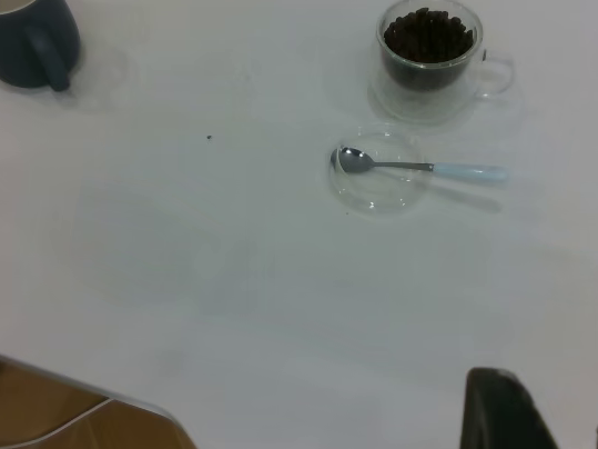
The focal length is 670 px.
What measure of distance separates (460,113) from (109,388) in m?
0.374

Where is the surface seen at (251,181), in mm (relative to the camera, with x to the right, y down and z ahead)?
(-41, -36, 573)

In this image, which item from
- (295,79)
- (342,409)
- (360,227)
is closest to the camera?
(342,409)

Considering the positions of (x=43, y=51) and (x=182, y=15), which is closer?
(x=43, y=51)

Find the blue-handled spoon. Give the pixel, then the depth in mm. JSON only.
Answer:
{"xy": [418, 165], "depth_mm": 577}

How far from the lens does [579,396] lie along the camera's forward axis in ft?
1.540

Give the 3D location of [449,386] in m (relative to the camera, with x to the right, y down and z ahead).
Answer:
(0.106, 0.113, 0.475)

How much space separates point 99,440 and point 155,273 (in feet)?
2.983

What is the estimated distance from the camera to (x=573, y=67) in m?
0.629

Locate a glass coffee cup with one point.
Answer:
[429,51]

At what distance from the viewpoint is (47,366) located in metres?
0.491

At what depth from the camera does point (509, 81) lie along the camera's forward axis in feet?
2.045

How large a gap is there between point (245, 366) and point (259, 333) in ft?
0.086

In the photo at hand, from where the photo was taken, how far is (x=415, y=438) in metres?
0.457

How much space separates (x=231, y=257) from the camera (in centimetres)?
53.5

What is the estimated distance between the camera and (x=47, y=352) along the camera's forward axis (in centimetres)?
49.6

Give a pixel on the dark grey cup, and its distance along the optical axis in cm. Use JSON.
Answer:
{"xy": [16, 23], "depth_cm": 57.1}

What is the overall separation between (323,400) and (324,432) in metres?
0.022

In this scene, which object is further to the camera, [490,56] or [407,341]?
[490,56]

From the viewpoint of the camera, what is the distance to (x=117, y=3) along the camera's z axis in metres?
0.696

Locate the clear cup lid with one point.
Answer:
[379,169]
